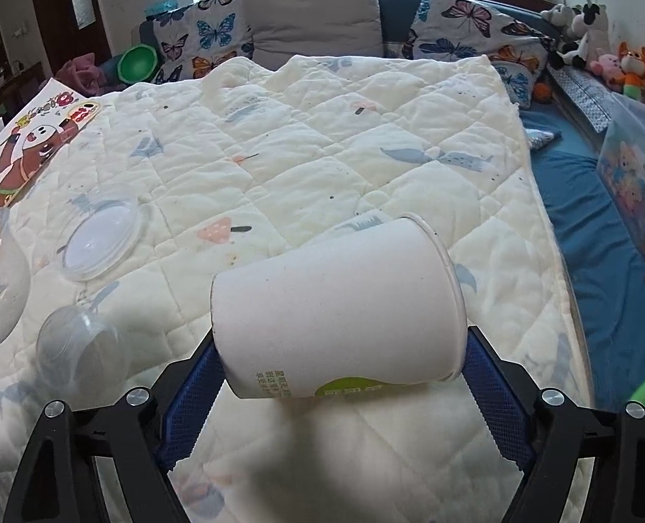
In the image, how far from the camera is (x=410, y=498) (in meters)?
0.112

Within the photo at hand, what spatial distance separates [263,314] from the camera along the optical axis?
110mm

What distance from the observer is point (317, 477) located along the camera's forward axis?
123mm

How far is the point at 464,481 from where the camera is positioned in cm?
11.2

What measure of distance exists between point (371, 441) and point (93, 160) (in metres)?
0.409

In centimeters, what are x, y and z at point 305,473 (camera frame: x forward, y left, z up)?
(12.4, 0.9, -9.5)

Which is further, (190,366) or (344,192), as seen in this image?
(344,192)

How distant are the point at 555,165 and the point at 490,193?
74.6 centimetres

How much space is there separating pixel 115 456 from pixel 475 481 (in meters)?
0.140

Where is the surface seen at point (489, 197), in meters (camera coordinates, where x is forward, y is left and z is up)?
(0.218, -0.124, 0.047)

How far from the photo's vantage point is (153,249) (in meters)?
0.214

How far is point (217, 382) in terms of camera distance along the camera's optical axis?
106mm

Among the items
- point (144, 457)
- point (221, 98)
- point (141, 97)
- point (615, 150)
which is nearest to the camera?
point (144, 457)

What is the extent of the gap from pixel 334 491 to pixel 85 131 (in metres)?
0.543

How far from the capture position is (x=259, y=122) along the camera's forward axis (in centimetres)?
31.0

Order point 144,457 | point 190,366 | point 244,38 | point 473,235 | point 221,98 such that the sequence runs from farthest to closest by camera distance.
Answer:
point 244,38 > point 221,98 > point 473,235 > point 190,366 > point 144,457

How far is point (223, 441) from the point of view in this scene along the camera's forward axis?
0.441 ft

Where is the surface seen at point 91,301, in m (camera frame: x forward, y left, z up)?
(0.189, 0.164, -0.031)

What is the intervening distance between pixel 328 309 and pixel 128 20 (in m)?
2.309

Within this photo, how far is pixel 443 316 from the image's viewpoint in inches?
4.04

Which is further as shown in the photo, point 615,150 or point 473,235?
point 615,150

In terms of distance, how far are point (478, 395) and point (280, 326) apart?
0.070 m

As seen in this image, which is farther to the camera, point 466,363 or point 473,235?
point 473,235
